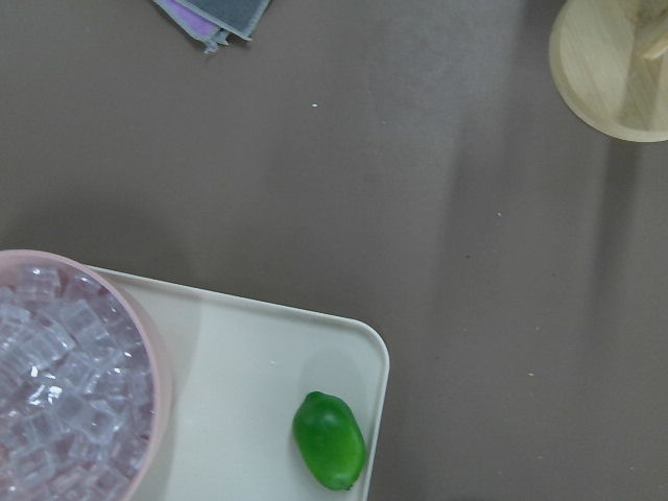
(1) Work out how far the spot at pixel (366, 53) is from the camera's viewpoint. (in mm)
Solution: 423
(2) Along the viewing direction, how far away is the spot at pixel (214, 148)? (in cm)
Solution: 42.6
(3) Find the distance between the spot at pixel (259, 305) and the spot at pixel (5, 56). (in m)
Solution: 0.338
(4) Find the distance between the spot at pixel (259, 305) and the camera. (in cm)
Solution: 40.7
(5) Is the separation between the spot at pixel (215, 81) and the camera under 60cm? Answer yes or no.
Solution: Yes.
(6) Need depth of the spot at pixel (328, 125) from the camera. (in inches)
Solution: 16.5
